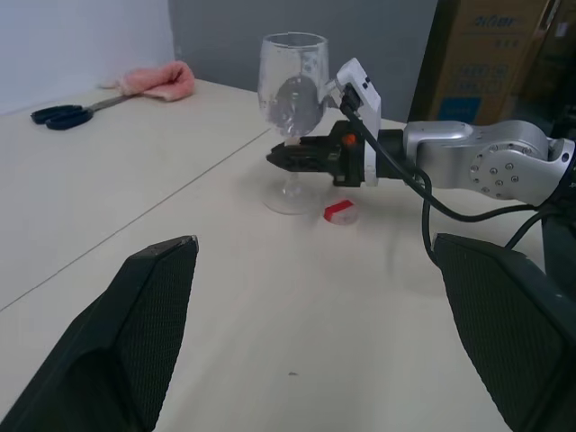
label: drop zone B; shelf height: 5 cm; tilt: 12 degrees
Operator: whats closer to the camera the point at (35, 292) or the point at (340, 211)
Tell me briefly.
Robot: It looks like the point at (35, 292) is nearer.
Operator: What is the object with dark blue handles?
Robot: A pair of scissors
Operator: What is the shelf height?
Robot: 5 cm
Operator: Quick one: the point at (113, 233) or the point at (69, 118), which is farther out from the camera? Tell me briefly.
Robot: the point at (69, 118)
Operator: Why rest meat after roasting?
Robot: Resting lets the juices settle back into the meat so it stays moist when cut.
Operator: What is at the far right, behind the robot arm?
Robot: It is a brown cardboard box.
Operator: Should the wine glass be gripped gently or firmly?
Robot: Gently
